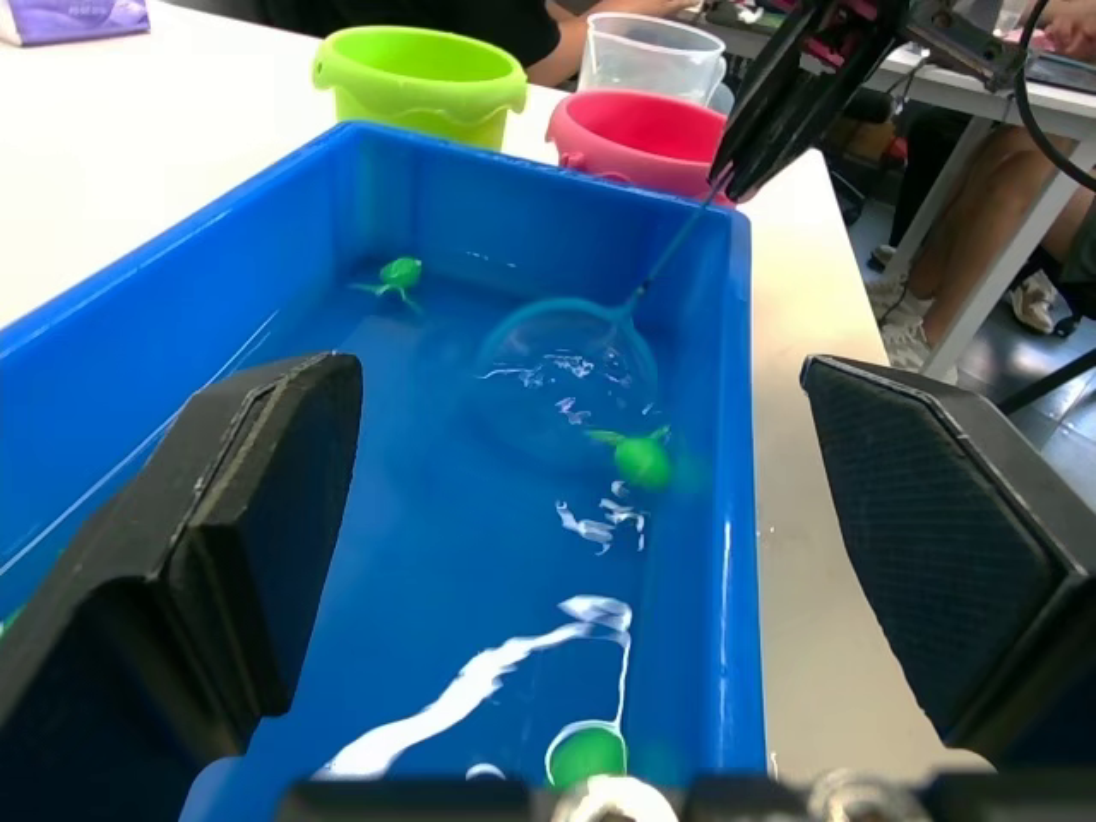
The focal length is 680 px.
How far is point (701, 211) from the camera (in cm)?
27.9
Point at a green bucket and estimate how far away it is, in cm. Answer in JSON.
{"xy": [439, 84], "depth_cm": 33.2}
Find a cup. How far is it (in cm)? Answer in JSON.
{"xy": [687, 55], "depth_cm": 36.9}
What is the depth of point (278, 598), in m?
0.066
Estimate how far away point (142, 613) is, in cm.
5.5
